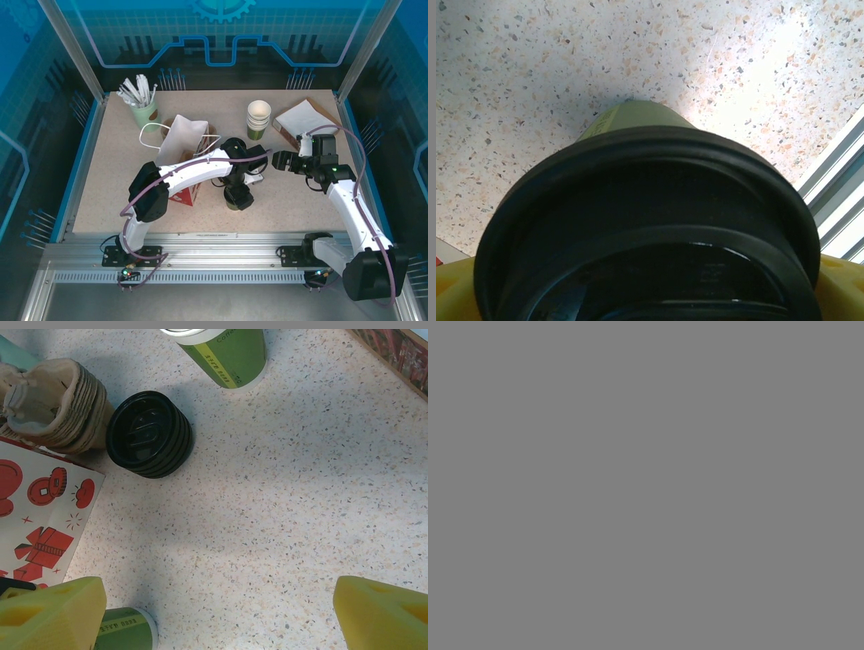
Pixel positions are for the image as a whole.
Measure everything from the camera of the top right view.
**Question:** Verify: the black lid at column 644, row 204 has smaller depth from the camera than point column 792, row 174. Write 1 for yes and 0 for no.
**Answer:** 1

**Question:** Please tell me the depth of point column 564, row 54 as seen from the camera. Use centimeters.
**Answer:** 14.6

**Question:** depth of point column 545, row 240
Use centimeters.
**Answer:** 5.6

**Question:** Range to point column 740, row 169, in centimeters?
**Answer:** 6.1

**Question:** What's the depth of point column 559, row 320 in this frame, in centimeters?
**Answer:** 5.9

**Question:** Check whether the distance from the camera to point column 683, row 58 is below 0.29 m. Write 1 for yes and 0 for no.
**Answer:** 1

